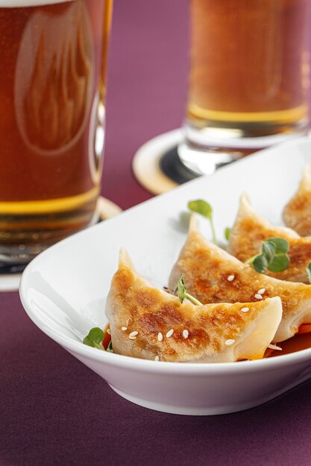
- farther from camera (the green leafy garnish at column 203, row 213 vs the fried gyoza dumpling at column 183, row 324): green leafy garnish
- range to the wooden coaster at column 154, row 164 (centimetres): 91.0
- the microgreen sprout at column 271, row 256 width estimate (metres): 0.021
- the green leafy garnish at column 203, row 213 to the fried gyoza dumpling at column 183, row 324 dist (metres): 0.141
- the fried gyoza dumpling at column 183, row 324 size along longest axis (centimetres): 7.7
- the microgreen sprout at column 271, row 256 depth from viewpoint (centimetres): 67.6
